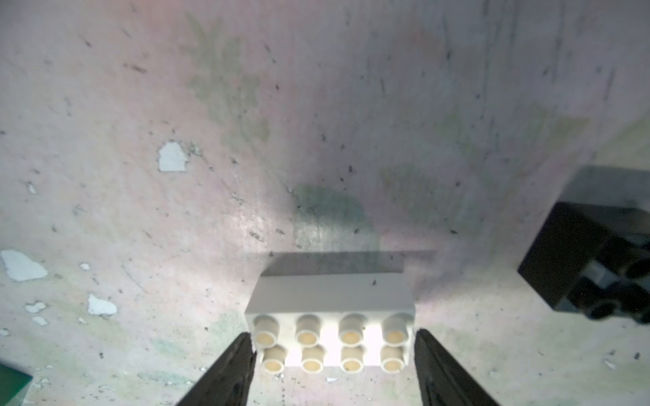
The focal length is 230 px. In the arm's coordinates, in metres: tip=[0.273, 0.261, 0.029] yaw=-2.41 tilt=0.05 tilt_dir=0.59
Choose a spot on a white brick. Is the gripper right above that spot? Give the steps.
White brick: pixel (330, 298)
Spot straight below the gripper: (329, 339)
Gap right in the picture ≈ 0.000 m
Gap up in the picture ≈ 0.019 m
Picture right, in the arm's axes = (cos(yaw), sin(yaw)) = (cos(-2.41), sin(-2.41)) = (-0.744, -0.668)
Picture up, in the arm's axes = (-sin(yaw), cos(yaw)) = (0.668, -0.744)
Move = gap right × picture right + gap up × picture up = 0.000 × (-0.744, -0.668) + 0.019 × (0.668, -0.744) = (0.013, -0.014) m
Target = tip + move = (0.273, 0.261) + (0.013, -0.014) = (0.286, 0.247) m
Length of the move = √(0.013² + (-0.014)²) = 0.019 m
Lined up (within 0.02 m)? 0.019 < 0.02, so yes
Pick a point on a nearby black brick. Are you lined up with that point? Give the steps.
Nearby black brick: pixel (590, 259)
Spot straight below the gripper: (329, 339)
Gap right in the picture ≈ 0.082 m
Gap up in the picture ≈ 0.043 m
Picture right, in the arm's axes = (cos(yaw), sin(yaw)) = (cos(-2.41), sin(-2.41)) = (-0.744, -0.668)
Picture up, in the arm's axes = (-sin(yaw), cos(yaw)) = (0.668, -0.744)
Move = gap right × picture right + gap up × picture up = 0.082 × (-0.744, -0.668) + 0.043 × (0.668, -0.744) = (-0.032, -0.087) m
Target = tip + move = (0.273, 0.261) + (-0.032, -0.087) = (0.241, 0.174) m
Length of the move = √((-0.032)² + (-0.087)²) = 0.093 m
Lined up (within 0.02 m)? 0.093 ≥ 0.02, so no
